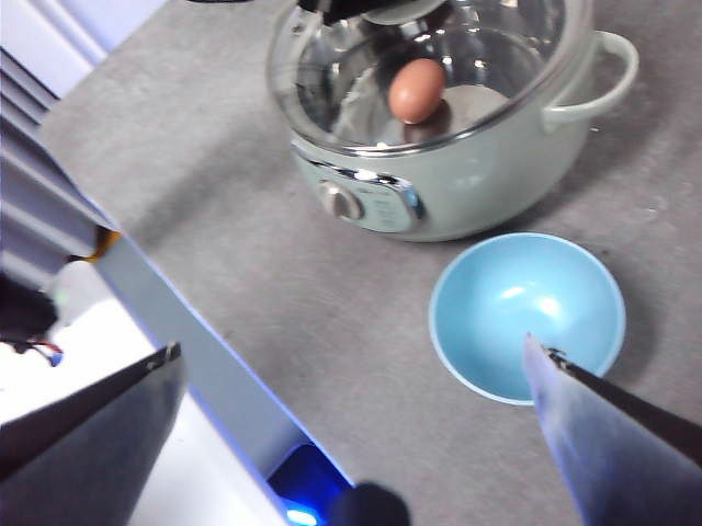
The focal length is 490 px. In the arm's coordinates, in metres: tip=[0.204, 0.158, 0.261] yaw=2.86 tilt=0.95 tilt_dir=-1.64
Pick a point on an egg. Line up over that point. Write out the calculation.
Egg: pixel (417, 90)
Spot straight below the gripper: (458, 484)
Error right in the picture ~ 0.003 m
Error up in the picture ~ 0.283 m
Picture right, in the arm's axes = (cos(yaw), sin(yaw)) = (cos(2.86), sin(2.86)) = (-0.961, 0.278)
Picture up, in the arm's axes = (-sin(yaw), cos(yaw)) = (-0.278, -0.961)
Move = error right * picture right + error up * picture up = 0.003 * (-0.961, 0.278) + 0.283 * (-0.278, -0.961) = (-0.082, -0.271) m
Target = tip + move = (0.204, 0.158) + (-0.082, -0.271) = (0.122, -0.113) m
Length of the move = sqrt((-0.082)**2 + (-0.271)**2) = 0.283 m
Lined up to begin with (within 0.02 m)? 0.283 >= 0.02, so no
